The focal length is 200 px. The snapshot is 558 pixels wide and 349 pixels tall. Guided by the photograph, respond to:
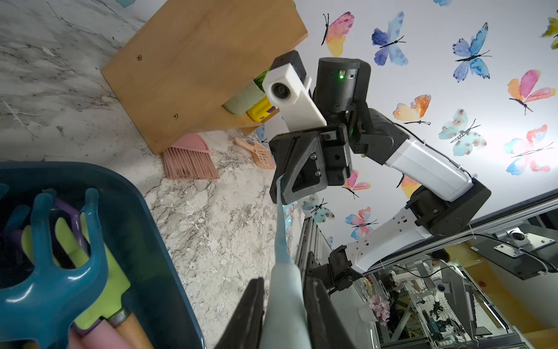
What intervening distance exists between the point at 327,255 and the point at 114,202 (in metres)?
0.771

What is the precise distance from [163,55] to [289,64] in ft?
0.779

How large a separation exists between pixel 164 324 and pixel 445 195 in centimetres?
45.9

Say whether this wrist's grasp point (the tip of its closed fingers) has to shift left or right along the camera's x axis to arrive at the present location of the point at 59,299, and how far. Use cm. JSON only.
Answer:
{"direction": "left", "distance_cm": 16.8}

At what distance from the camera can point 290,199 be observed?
0.188 m

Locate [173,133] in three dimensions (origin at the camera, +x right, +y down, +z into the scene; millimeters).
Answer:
(-178, -69, 322)

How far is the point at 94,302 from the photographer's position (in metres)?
0.161

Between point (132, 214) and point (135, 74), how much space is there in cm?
22.2

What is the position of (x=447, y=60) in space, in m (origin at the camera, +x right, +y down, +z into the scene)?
(0.502, -0.333, 0.590)

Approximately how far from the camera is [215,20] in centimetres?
27.6

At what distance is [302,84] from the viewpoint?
193 millimetres

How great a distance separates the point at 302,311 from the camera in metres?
0.068

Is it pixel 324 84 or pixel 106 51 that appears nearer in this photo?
pixel 324 84

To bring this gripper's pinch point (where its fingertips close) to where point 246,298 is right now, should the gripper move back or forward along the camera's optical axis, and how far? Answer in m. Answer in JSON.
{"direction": "back", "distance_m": 0.029}

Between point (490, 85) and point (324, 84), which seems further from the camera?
point (490, 85)

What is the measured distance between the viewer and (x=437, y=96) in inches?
24.56

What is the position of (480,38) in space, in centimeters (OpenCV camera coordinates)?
(56.7, -37.4, 55.7)

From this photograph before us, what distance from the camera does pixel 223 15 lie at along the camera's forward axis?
27.3cm

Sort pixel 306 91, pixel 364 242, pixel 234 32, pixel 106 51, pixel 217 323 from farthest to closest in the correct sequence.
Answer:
pixel 364 242, pixel 106 51, pixel 217 323, pixel 234 32, pixel 306 91

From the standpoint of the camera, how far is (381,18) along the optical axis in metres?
0.600

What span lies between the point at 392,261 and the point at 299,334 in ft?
1.868

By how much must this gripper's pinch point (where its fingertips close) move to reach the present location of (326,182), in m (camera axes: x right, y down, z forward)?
(0.053, -0.045, 0.136)

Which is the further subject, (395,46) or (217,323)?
(395,46)

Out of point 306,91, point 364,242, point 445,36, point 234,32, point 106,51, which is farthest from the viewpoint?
point 445,36

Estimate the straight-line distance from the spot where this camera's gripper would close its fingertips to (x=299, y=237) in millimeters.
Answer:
609

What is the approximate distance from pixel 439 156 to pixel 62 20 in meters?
0.626

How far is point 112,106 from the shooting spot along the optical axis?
31.0cm
